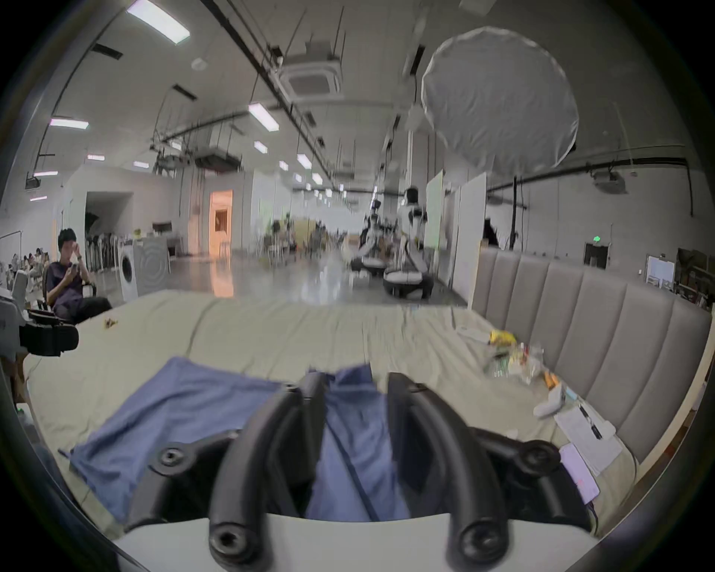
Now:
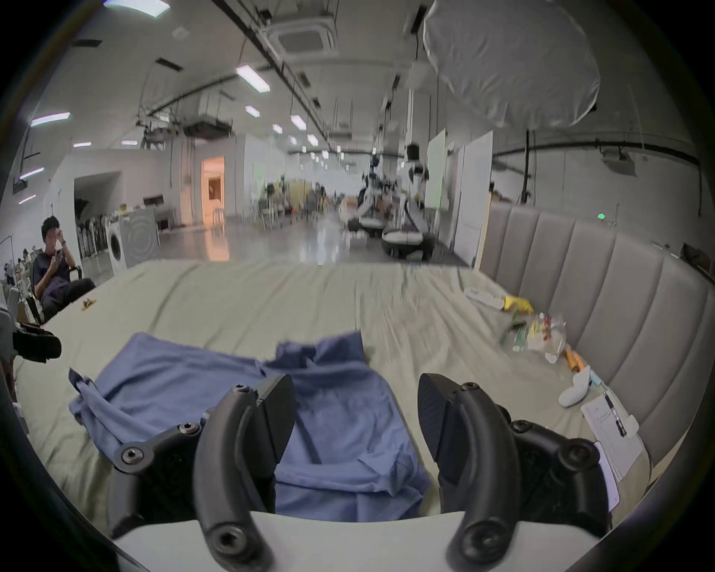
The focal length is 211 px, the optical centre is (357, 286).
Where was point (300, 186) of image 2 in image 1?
[304, 224]
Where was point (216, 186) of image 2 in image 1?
[222, 217]
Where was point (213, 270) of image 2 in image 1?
[236, 306]
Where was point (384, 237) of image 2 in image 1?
[386, 277]
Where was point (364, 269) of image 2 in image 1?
[369, 310]
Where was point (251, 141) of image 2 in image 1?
[259, 177]
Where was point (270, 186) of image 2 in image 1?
[276, 222]
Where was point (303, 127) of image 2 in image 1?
[308, 166]
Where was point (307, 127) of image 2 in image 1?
[312, 166]
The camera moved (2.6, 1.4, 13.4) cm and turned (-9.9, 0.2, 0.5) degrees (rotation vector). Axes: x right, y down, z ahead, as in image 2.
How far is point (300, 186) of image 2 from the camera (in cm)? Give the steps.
Match in image 1: (304, 224)
Lens distortion: too large to triangulate
Estimated depth ≈ 618.3 cm
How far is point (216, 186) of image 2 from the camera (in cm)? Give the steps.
Match in image 1: (222, 217)
Lens distortion: too large to triangulate
Estimated depth ≈ 549.0 cm
